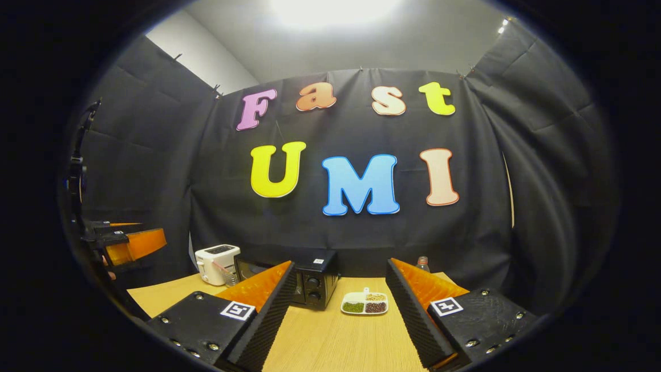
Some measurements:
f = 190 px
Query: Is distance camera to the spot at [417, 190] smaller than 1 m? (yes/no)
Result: yes
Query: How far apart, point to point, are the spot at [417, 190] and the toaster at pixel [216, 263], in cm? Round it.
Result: approx. 89 cm
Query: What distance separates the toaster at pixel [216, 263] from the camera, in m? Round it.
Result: approx. 0.55 m
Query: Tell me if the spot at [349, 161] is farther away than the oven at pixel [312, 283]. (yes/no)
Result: yes
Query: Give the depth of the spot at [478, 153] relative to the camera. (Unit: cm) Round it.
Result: approx. 66 cm
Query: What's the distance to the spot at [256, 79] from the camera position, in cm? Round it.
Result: approx. 209 cm
